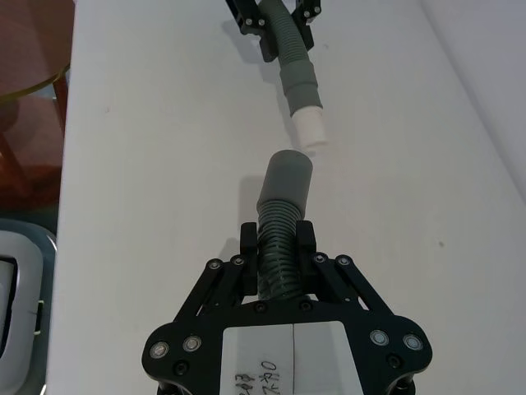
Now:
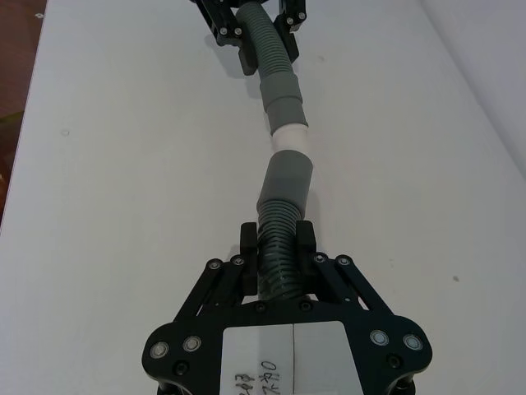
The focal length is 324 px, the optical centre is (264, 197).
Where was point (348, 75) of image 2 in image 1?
[351, 62]
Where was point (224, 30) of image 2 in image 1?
[250, 20]
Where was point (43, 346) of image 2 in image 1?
[106, 293]
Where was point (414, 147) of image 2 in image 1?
[409, 129]
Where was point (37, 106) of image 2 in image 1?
[75, 87]
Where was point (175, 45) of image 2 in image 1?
[194, 31]
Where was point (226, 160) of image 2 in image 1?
[247, 138]
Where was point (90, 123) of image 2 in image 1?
[125, 104]
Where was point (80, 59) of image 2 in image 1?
[109, 43]
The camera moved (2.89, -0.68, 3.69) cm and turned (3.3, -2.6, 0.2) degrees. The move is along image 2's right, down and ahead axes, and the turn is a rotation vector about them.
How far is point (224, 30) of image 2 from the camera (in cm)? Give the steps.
Same point in image 1: (250, 20)
Lens distortion: small
With the camera's turn undone = (250, 20) rotated by (-3.3, 2.6, -0.2) degrees = (264, 44)
Shift in x = 264 - 224 = 40 px
Pixels from centre = 264 - 264 = 0 px
Depth = (focal length * move right - pixels from centre * move ahead) / shift = (324 * 2.89 - 0 * 3.69) / 40 = (936.36 - 0) / 40 = 936.36 / 40 = 23.4 cm
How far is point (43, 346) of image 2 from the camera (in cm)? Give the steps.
Same point in image 1: (106, 293)
Lens distortion: small
With the camera's turn undone = (106, 293) rotated by (-3.3, 2.6, -0.2) degrees = (121, 312)
Shift in x = 121 - 43 = 78 px
Pixels from centre = 121 - 264 = -143 px
Depth = (focal length * move right - pixels from centre * move ahead) / shift = (324 * 2.89 - (-143) * 3.69) / 78 = (936.36 - (-527.67)) / 78 = 1464.03 / 78 = 18.8 cm
